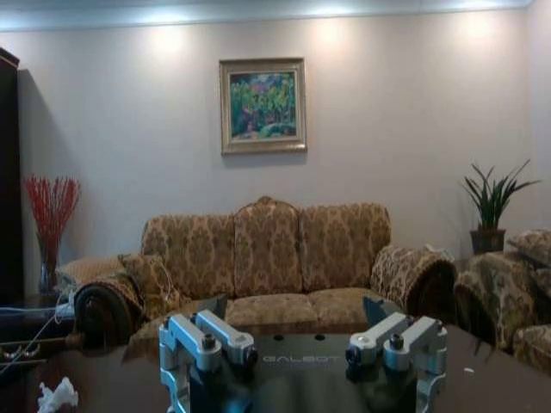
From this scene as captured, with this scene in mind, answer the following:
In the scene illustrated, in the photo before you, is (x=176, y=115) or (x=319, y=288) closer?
(x=319, y=288)

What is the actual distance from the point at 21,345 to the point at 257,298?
139.4 cm

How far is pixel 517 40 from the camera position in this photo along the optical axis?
265.5 cm

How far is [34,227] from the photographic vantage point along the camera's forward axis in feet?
7.952

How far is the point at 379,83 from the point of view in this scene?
2589 mm

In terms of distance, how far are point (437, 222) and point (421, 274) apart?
118.0 centimetres

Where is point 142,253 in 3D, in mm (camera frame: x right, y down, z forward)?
(-1053, 253, 2163)

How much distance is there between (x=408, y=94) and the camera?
2594 mm

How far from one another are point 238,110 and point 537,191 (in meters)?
2.814

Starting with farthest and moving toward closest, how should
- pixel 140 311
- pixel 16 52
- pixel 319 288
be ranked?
1. pixel 16 52
2. pixel 319 288
3. pixel 140 311

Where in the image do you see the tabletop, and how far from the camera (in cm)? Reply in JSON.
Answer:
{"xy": [499, 388], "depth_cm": 71.6}

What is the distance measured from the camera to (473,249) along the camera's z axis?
2549 millimetres

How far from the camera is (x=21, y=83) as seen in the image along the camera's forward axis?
2.477 m

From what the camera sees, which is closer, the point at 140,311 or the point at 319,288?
the point at 140,311

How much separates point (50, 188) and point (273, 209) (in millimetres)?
1873

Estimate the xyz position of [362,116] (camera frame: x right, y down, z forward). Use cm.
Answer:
(78.2, -64.6, 257.2)

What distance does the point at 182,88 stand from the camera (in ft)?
8.258

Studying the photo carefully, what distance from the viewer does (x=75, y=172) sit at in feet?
8.035
